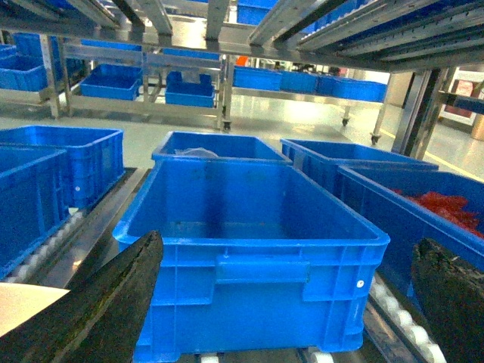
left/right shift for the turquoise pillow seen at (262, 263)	No turquoise pillow in this image
range to the blue crate seen at (249, 250) from gripper tips	0.235m
